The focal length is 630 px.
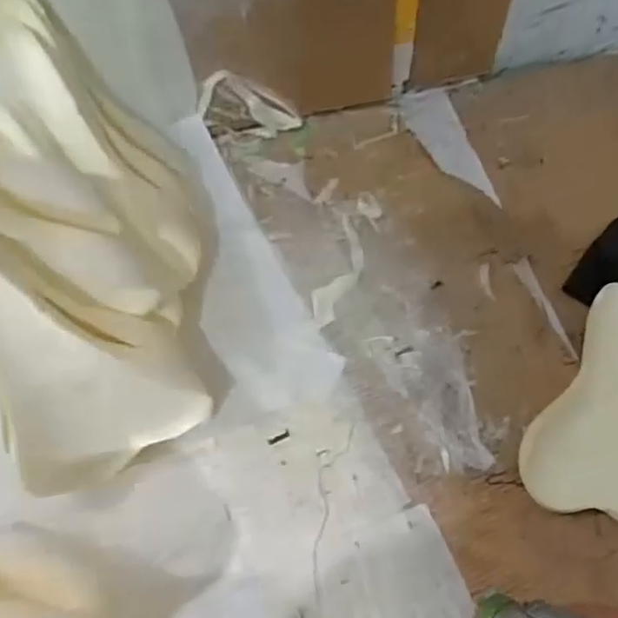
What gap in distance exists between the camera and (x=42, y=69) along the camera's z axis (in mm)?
648

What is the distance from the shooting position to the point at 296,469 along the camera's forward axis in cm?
61.5

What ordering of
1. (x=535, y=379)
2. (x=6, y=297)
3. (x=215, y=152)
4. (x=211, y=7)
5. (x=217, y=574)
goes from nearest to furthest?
(x=6, y=297) < (x=217, y=574) < (x=535, y=379) < (x=211, y=7) < (x=215, y=152)

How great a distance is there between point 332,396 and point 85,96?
37.0cm

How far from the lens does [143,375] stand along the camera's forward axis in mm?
599

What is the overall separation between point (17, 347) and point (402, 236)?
420 millimetres

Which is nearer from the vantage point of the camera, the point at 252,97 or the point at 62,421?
the point at 62,421

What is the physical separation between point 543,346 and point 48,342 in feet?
1.58

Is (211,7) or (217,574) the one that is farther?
(211,7)

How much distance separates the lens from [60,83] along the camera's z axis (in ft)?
2.13

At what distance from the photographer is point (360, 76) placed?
33.14 inches

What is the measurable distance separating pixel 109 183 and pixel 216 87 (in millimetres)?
211

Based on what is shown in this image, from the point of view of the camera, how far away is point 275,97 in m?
0.82

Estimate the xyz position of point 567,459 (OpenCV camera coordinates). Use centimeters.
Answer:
(24.8, 14.4, 56.1)

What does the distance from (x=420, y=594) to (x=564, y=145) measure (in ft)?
1.96

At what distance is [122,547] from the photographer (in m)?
0.57

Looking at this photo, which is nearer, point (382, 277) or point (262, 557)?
point (262, 557)

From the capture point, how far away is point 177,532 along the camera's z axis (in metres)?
0.58

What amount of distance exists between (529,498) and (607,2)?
2.379 ft

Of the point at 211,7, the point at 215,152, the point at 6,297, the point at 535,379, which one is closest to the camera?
the point at 6,297

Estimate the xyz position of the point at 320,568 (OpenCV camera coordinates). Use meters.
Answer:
(0.011, 0.241, 0.559)

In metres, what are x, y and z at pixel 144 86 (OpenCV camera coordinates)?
(-0.178, -0.245, 0.799)

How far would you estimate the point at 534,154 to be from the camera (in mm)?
810
